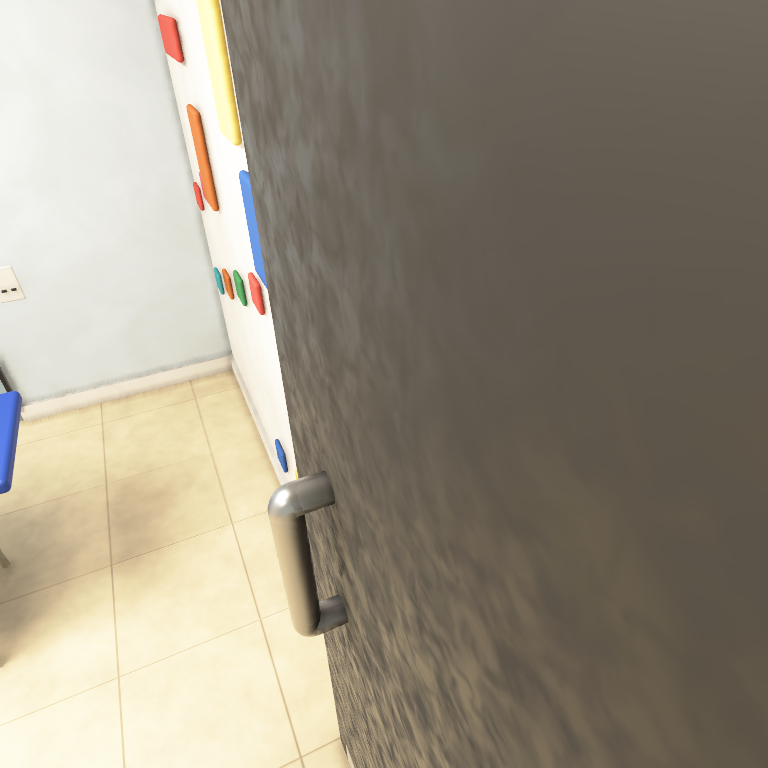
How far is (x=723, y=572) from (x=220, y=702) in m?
1.83

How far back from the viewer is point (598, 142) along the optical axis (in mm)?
159

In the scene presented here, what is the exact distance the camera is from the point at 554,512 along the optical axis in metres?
0.23

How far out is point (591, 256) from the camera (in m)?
0.17

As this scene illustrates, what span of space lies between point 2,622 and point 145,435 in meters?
0.96

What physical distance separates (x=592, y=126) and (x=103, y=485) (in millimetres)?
2599

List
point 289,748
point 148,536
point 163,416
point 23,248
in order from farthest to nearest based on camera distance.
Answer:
point 163,416 > point 23,248 > point 148,536 > point 289,748

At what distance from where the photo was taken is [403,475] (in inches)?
15.92

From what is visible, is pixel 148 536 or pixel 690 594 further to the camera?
pixel 148 536

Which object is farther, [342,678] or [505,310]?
[342,678]

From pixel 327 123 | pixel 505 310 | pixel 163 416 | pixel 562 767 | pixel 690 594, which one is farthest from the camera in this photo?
pixel 163 416

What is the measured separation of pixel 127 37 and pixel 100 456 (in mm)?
1738

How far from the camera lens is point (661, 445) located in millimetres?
167

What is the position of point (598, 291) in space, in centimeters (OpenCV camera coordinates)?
(6.8, -2.9, 17.4)

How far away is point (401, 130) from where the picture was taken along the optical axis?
0.27 m

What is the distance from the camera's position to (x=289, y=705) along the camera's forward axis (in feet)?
5.36

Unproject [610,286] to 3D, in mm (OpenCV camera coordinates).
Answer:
(70, -30, 169)

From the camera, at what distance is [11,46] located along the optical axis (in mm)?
1982

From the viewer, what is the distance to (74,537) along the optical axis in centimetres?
214.8

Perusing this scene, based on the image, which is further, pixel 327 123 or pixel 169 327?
pixel 169 327

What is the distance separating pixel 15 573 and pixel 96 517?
1.052ft

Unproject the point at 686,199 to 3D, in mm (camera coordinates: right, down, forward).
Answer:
(76, -46, 138)

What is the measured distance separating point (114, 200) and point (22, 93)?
474mm
